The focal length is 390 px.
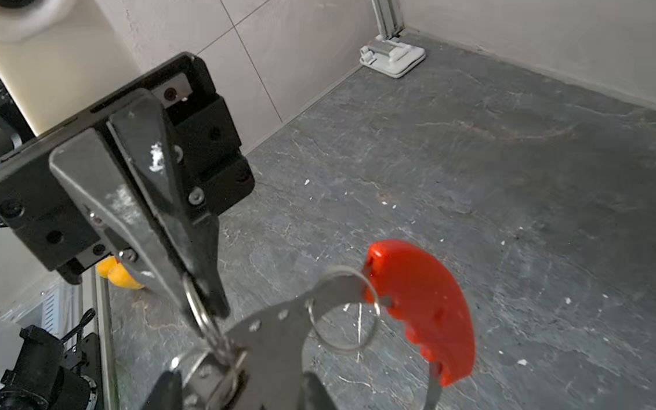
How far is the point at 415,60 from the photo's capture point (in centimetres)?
69.3

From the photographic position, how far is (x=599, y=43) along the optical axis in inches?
21.07

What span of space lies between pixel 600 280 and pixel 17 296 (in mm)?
910

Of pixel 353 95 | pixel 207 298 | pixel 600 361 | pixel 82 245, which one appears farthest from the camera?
pixel 353 95

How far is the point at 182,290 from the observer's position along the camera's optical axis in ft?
0.34

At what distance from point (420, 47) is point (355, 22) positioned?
0.486 ft

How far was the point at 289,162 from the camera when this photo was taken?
0.66 metres

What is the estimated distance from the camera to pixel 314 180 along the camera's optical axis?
2.025ft

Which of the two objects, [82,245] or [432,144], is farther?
[432,144]

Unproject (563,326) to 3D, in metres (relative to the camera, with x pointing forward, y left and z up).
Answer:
(0.412, -0.197, -0.097)

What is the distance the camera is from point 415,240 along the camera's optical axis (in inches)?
19.86

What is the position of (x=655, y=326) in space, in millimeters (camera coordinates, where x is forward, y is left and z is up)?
(395, -253, -88)

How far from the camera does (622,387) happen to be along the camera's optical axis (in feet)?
1.24

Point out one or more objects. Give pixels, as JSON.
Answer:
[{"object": "band", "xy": [203, 316]}]

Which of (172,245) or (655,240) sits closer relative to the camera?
(172,245)

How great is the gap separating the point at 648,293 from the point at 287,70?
58.5 cm

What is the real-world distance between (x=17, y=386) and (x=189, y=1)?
565mm

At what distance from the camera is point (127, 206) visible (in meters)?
0.11
